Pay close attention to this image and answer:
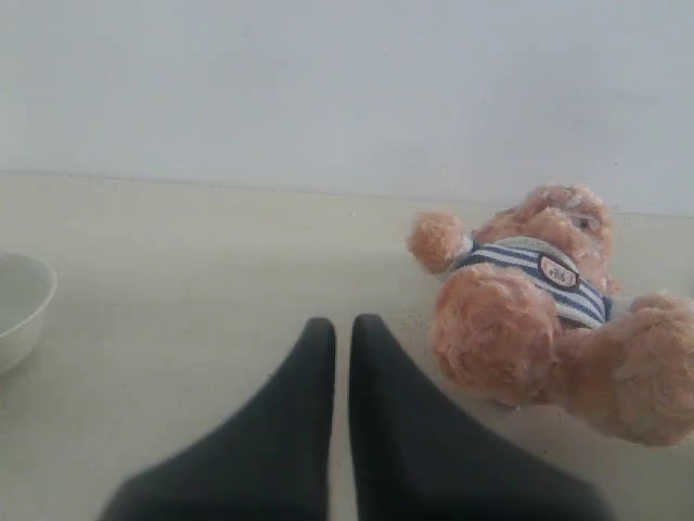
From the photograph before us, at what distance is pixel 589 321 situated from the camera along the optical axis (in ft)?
1.04

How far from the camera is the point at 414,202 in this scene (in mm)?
697

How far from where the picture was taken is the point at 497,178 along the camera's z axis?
698 mm

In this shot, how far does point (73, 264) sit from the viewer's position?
509 mm

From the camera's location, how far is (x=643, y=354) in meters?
0.25

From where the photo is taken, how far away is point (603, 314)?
1.140ft

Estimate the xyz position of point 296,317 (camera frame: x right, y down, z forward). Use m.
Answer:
(-0.042, 0.070, 0.461)

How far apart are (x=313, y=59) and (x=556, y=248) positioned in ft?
1.20

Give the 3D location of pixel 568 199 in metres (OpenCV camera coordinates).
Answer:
(0.184, -0.031, 0.441)

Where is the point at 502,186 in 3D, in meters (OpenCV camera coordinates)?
(0.207, -0.066, 0.703)

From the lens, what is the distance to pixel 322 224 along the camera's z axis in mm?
621

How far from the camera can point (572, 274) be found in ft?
1.19

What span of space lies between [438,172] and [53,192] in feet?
1.55

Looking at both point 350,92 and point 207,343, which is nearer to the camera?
point 207,343

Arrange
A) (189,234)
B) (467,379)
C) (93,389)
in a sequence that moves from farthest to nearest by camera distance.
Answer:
(189,234) > (93,389) > (467,379)

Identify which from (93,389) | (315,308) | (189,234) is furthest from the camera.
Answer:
(189,234)

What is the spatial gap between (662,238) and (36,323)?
666 millimetres

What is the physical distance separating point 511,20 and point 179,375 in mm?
507

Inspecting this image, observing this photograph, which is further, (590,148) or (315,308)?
(590,148)

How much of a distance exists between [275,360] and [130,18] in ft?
1.41

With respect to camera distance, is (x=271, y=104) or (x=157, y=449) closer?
(x=157, y=449)

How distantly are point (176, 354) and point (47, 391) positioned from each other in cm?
8.6

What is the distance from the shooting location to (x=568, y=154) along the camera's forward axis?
0.68 metres
